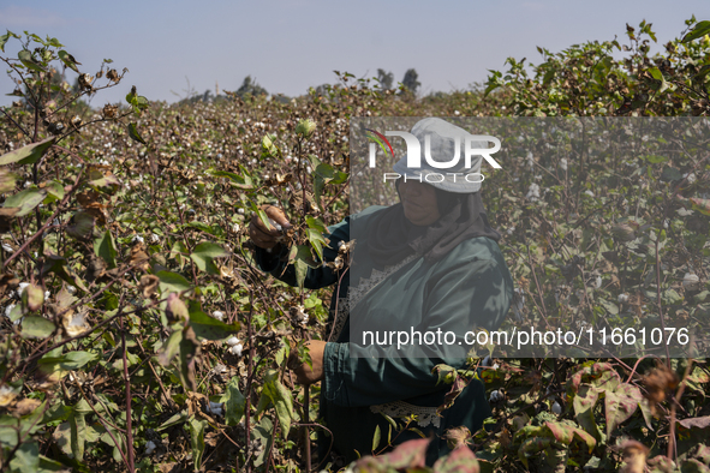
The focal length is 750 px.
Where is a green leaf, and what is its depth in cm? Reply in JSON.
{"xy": [279, 400], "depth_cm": 139.7}
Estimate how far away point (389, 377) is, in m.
1.721
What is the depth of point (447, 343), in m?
1.702
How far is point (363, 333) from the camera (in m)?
1.884
